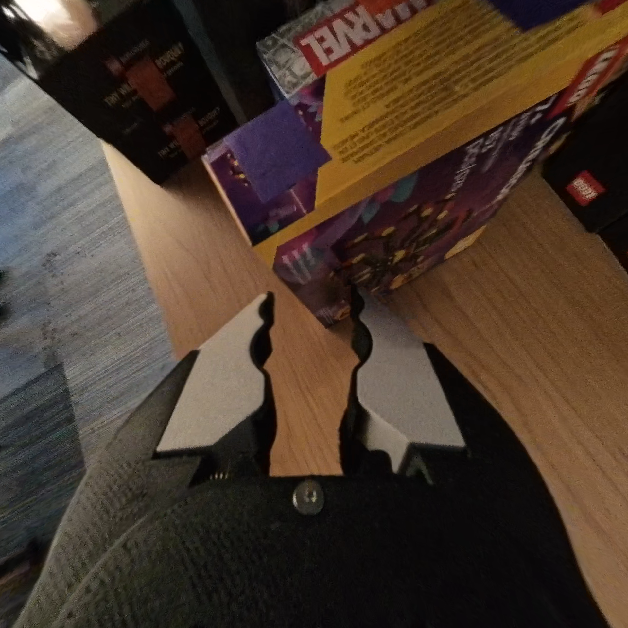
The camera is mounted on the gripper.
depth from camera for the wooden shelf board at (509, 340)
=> Its depth is about 200 mm.
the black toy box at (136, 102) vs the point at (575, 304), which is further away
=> It would be the black toy box at (136, 102).
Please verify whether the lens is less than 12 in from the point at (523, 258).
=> Yep.
